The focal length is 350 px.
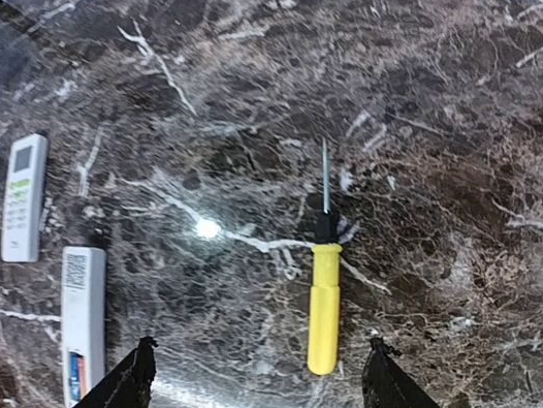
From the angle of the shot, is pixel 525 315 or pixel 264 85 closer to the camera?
pixel 525 315

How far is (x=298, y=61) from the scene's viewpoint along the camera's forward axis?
10.08 inches

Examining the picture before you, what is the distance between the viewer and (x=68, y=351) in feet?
0.821

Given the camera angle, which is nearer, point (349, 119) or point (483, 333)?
point (483, 333)

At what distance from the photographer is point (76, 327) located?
25.0 centimetres

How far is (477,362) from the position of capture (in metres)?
0.182

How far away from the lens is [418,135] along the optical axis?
220mm

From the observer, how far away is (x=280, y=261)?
0.233 meters

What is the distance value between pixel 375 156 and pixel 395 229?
1.97 inches

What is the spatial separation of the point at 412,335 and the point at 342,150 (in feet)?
0.424

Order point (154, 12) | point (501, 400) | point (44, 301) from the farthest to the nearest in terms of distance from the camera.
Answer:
point (154, 12), point (44, 301), point (501, 400)

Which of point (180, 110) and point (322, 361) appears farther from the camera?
point (180, 110)

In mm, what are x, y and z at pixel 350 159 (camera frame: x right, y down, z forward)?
(53, -29, 231)

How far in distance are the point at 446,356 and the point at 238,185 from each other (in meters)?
0.183

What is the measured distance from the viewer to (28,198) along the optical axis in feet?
0.997

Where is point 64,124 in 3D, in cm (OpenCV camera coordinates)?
(-22.1, -8.4, 32.7)

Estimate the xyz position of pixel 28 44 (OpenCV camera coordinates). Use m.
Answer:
(-0.358, -0.233, 0.399)

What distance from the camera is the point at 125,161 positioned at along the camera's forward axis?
28.9 centimetres

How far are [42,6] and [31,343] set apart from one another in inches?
19.06

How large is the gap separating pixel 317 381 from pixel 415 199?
0.133 meters

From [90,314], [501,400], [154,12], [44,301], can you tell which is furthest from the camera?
[154,12]

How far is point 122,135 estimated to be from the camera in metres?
0.296

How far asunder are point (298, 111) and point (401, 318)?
0.158m
